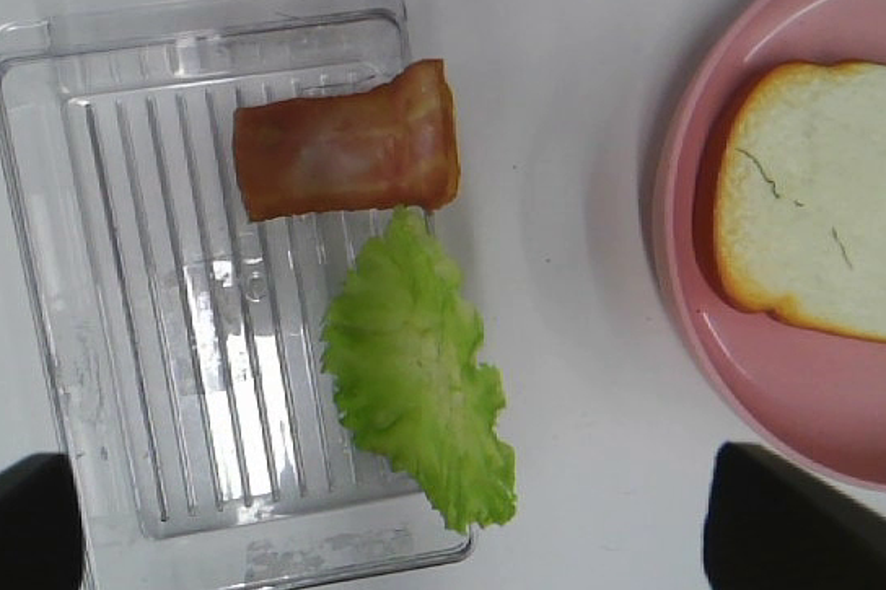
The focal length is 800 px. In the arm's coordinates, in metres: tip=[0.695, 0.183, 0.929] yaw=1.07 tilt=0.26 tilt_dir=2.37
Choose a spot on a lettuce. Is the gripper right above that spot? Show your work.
Lettuce: at (412, 369)
Going straight down, the gripper lands at: (348, 318)
Error right in the picture ≈ 0.024 m
Error up in the picture ≈ -0.017 m
Picture right, in the arm's axes = (cos(yaw), sin(yaw)) = (cos(1.07), sin(1.07)) = (0.480, 0.877)
Picture up, in the arm's axes = (-sin(yaw), cos(yaw)) = (-0.877, 0.480)
Move = error right × picture right + error up × picture up = 0.024 × (0.480, 0.877) + (-0.017) × (-0.877, 0.480) = (0.026, 0.013) m
Target = tip + move = (0.695, 0.183) + (0.026, 0.013) = (0.721, 0.196) m
Length of the move = √(0.026² + 0.013²) = 0.029 m
Lined up (within 0.02 m)? 0.029 ≥ 0.02, so no
